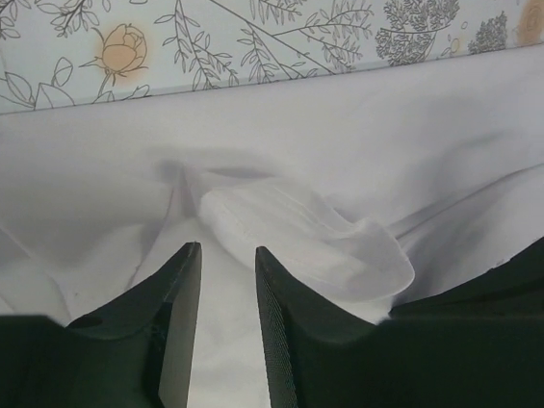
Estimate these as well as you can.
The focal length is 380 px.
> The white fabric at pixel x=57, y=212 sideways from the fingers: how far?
Left 0.068m.
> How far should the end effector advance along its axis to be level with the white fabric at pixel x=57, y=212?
0.013m.
